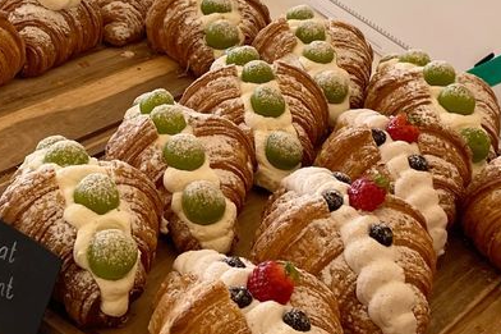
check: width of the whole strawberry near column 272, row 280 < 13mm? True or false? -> False
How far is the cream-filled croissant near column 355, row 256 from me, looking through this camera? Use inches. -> The depth is 38.4in.
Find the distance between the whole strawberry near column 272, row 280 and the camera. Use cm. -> Somewhere near 91.3cm.
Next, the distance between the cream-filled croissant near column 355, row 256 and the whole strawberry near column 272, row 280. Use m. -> Approximately 0.084m.
